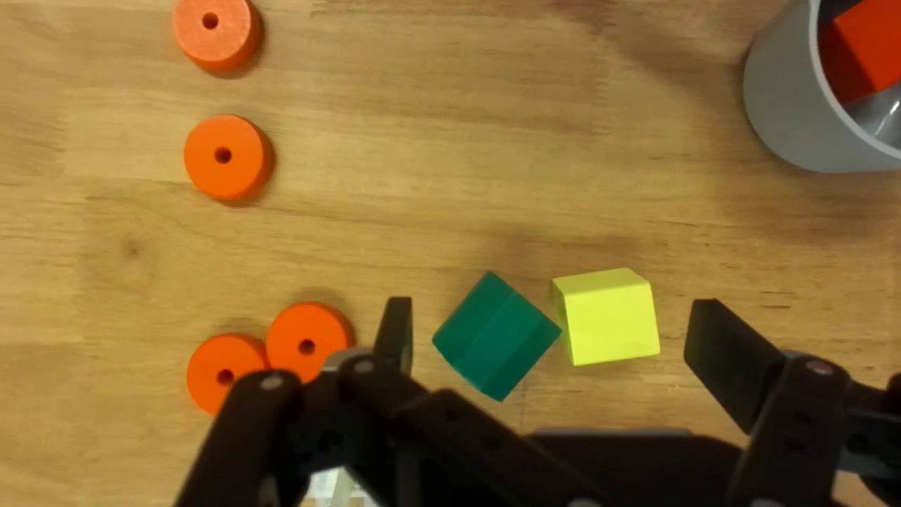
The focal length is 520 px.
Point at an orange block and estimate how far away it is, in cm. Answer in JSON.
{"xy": [861, 36], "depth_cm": 19.0}
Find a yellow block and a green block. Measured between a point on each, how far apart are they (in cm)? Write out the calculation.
Yellow block: at (605, 300), depth ~ 20.0 cm
Green block: at (493, 340), depth ~ 19.2 cm
Difference across the image ~ 4.6 cm
Depth difference = 20.0 - 19.2 = 0.8 cm
Total distance = sqrt(difference across the image**2 + depth difference**2) = sqrt(4.6**2 + 0.8**2) = 4.7 cm
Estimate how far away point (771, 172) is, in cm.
22.7
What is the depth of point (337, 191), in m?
0.233
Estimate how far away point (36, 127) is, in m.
0.236
